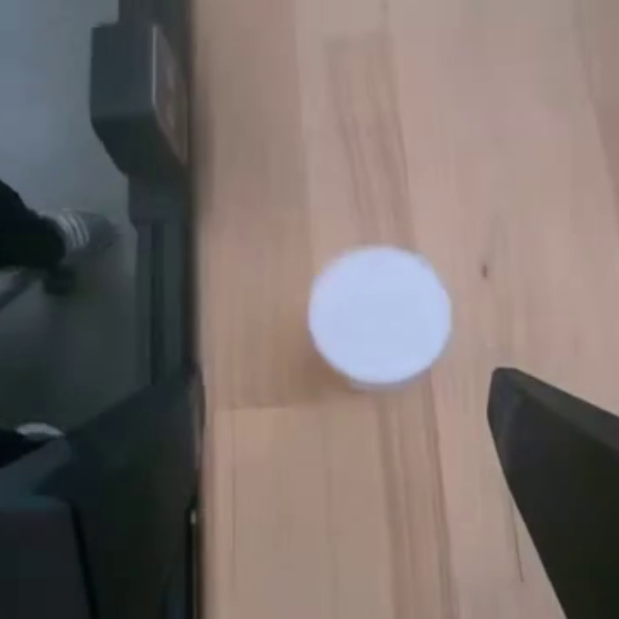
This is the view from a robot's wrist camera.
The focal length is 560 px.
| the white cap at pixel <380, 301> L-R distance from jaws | Right: 0.018 meters. |
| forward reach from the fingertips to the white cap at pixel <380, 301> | 0.075 meters. |
